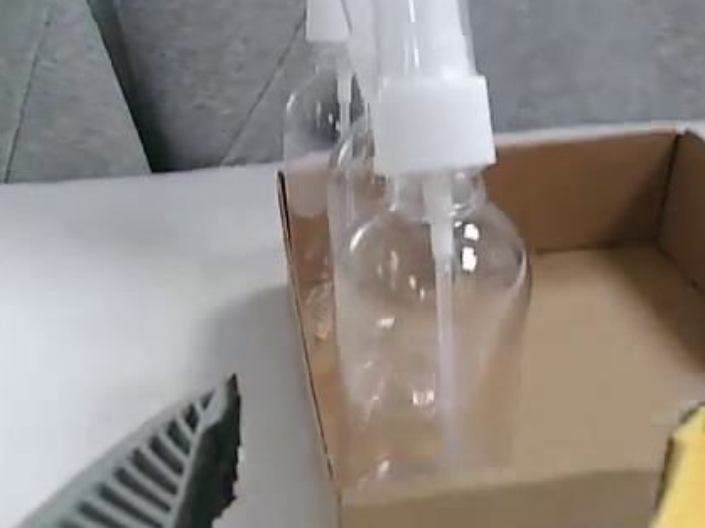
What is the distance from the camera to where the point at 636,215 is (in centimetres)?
31.4

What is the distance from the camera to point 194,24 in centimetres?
36.0

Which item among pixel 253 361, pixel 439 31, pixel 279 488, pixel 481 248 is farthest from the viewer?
pixel 253 361

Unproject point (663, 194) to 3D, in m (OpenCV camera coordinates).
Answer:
(0.122, -0.027, 0.308)

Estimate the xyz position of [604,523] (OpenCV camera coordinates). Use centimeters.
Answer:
(5.8, 6.0, 18.4)

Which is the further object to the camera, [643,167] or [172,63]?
[172,63]

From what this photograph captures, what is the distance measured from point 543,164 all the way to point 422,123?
161 mm

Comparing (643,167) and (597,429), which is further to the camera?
(643,167)

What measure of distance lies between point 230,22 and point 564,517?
0.884ft

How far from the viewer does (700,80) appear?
403 millimetres

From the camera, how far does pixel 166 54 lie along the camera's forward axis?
37.4cm

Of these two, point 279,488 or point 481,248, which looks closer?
point 481,248

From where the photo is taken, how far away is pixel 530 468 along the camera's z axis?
172 mm

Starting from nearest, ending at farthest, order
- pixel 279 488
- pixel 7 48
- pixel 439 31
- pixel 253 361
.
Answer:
pixel 439 31
pixel 279 488
pixel 253 361
pixel 7 48

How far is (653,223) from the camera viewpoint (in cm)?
31.7

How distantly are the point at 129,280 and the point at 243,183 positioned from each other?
0.092 meters

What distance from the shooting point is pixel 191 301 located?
1.011ft

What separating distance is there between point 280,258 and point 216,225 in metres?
0.043

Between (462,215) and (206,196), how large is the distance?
23.4 cm

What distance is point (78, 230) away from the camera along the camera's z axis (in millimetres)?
355

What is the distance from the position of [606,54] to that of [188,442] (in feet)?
1.128

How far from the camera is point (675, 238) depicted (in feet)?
1.009

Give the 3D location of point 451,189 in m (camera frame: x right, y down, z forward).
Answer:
(0.020, -0.015, 0.158)
